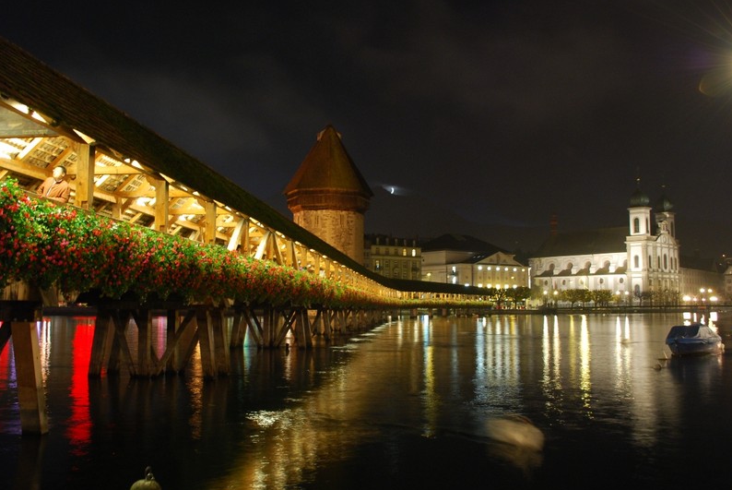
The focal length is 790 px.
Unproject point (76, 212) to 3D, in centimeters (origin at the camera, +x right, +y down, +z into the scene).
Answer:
(-448, -50, 1226)

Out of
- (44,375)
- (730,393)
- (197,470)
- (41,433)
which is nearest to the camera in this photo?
(197,470)

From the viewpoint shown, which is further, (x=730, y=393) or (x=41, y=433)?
(x=730, y=393)

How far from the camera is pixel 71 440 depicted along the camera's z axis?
12.8m

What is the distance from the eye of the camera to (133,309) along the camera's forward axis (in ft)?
67.1

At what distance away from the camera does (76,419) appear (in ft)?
49.0

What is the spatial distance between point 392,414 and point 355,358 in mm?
16055

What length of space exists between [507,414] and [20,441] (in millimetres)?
9171

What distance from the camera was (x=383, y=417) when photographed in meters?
15.6

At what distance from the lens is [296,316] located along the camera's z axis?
38830 millimetres

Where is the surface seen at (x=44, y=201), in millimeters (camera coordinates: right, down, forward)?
(-4645, -627, 11424)

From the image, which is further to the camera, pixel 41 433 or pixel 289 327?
pixel 289 327

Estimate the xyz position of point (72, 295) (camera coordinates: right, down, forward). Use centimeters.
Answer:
(-491, 85, 1323)

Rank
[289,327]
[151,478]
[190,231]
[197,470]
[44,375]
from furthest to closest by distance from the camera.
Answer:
[289,327] > [190,231] > [44,375] > [197,470] > [151,478]

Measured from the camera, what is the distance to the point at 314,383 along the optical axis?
72.9ft

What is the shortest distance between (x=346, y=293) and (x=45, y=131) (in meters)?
29.7

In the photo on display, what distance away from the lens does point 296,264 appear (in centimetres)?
3092

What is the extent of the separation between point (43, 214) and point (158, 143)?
34.3 ft

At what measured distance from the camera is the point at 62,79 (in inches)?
660

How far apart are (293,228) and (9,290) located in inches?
958

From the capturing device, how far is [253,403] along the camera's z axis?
17673 millimetres

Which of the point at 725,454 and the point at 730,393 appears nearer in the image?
the point at 725,454

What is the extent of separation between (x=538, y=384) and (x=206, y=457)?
12.9 meters
